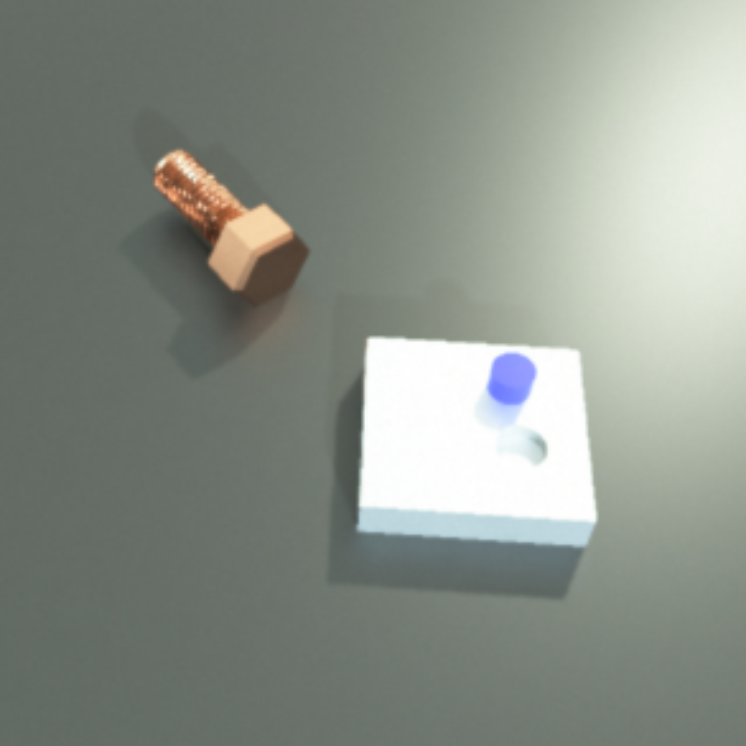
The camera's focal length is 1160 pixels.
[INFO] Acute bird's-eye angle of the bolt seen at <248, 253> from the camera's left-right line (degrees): 51
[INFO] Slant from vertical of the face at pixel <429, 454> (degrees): 90
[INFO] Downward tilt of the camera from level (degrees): 51
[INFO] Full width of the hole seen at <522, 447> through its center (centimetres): 2
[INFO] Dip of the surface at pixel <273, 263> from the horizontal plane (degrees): 89
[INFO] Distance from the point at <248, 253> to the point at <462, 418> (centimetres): 10
